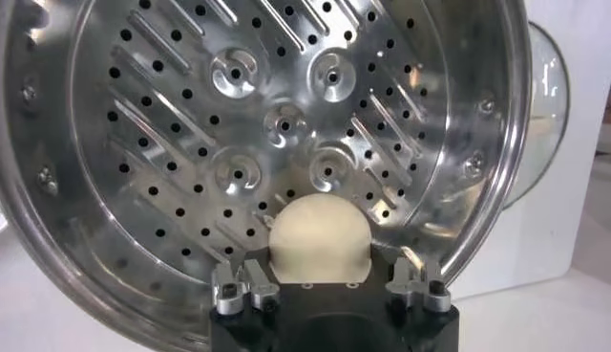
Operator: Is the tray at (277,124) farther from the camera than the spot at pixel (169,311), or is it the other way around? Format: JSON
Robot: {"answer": "tray at (277,124)"}
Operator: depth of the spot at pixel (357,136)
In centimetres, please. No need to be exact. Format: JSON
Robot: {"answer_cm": 25}
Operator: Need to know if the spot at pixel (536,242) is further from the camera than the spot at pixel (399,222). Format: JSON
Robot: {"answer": true}
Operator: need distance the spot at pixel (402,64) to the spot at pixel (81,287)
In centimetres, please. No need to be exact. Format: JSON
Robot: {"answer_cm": 26}
